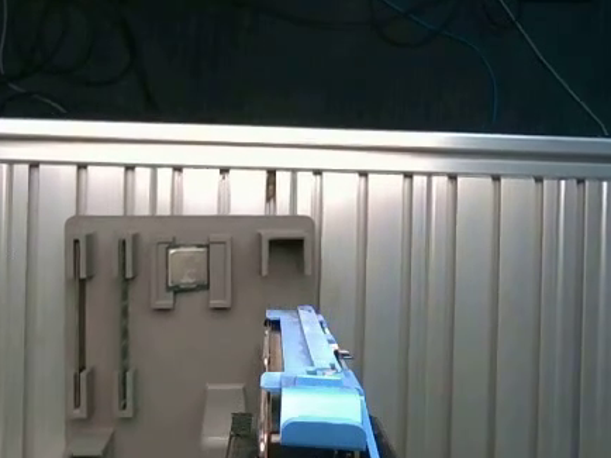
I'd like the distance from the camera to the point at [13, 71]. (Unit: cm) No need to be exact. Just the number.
123
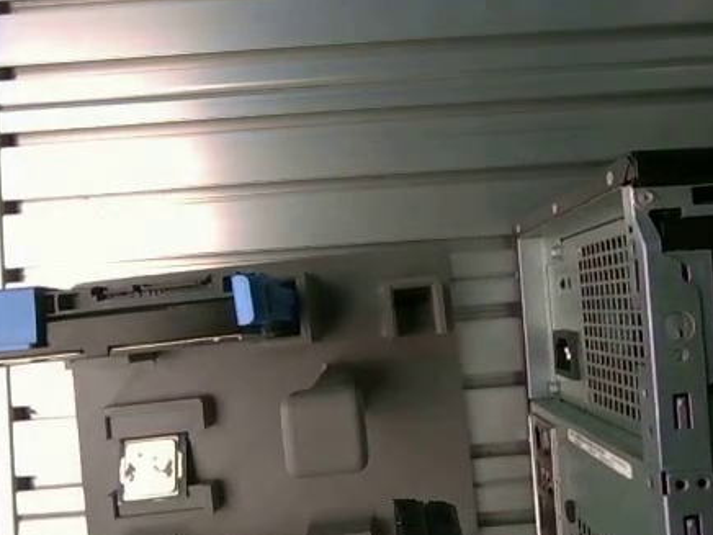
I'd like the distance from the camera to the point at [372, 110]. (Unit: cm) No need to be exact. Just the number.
38
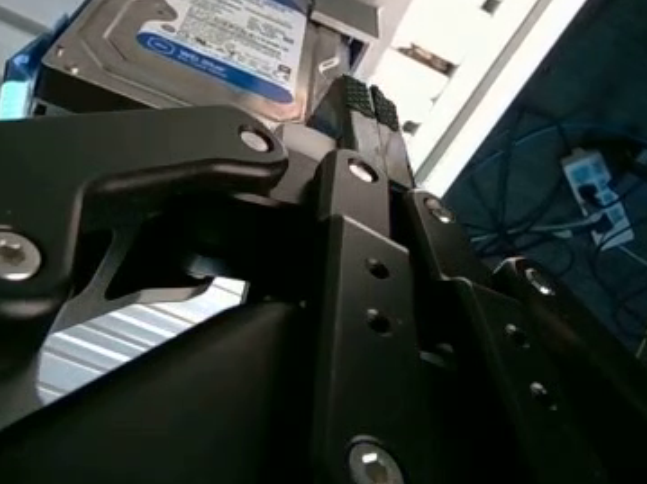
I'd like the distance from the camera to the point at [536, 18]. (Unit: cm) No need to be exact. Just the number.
35
